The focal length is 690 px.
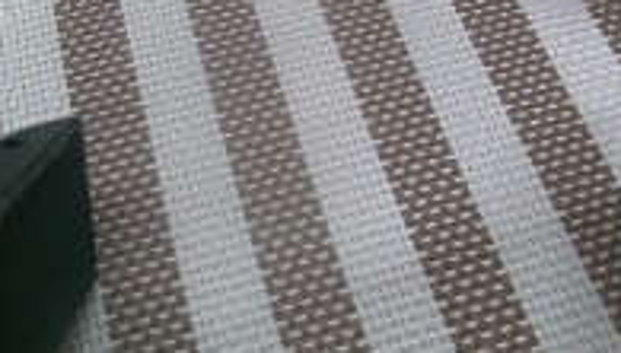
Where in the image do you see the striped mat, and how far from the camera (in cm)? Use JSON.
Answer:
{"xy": [332, 96], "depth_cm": 11.5}

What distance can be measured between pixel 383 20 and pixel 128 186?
0.052m

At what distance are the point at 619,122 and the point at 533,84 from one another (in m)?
0.015

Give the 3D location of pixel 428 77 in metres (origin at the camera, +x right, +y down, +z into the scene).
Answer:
(0.020, -0.017, 0.117)

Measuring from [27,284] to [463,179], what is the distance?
2.60 inches

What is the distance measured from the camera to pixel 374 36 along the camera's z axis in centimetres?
12.0

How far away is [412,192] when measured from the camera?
109mm

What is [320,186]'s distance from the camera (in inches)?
4.29

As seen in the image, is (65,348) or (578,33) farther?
(578,33)

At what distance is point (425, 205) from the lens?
108mm

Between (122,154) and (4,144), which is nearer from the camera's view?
(4,144)

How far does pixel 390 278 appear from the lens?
0.104m

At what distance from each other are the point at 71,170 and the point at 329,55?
0.051 meters

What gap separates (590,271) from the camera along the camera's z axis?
0.105m

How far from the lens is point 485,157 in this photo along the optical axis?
0.365 ft

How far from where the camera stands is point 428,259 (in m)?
0.105

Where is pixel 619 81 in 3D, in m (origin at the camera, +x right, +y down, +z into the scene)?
(0.052, -0.016, 0.117)
